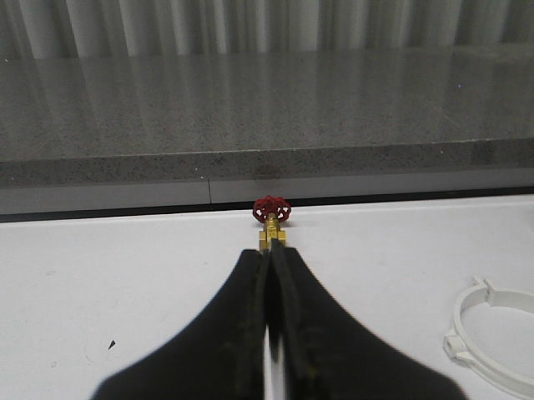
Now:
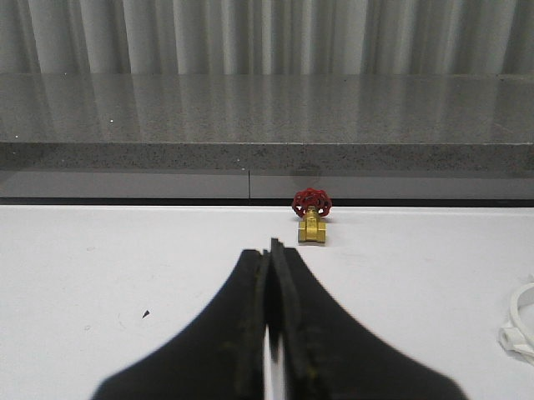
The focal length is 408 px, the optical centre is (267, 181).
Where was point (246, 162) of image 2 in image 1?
[204, 171]
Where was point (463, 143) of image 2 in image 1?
[413, 143]
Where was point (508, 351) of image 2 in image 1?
[452, 358]
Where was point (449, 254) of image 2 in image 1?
[400, 255]
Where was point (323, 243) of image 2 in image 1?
hidden
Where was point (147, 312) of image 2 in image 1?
[113, 343]
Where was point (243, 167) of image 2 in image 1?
[201, 176]
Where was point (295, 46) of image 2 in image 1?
[250, 25]
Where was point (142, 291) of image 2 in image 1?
[107, 320]
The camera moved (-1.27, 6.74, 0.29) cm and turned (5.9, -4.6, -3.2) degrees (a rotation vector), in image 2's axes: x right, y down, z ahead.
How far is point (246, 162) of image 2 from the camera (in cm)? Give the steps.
Match in image 1: (204, 171)
Lens distortion: small
Without the rotation = (204, 171) rotated by (-5.9, 4.6, 3.2) degrees = (237, 210)
Parallax in y = 210 − 162 = 48 px
Pixels from centre = 210 − 181 = 29 px
Depth = (focal length × move down − pixels from centre × move ahead) ÷ parallax = (408 × 6.74 − 29 × 0.29) ÷ 48 = (2749.92 − 8.41) ÷ 48 = 2741.51 ÷ 48 = 57.1 cm
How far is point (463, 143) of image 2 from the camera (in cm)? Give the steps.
Match in image 1: (413, 143)
Lens distortion: small
Without the rotation = (413, 143) rotated by (-5.9, 4.6, 3.2) degrees = (451, 194)
Parallax in y = 194 − 143 = 51 px
Pixels from centre = 194 − 181 = 13 px
Depth = (focal length × move down − pixels from centre × move ahead) ÷ parallax = (408 × 6.74 − 13 × 0.29) ÷ 51 = (2749.92 − 3.77) ÷ 51 = 2746.15 ÷ 51 = 53.8 cm
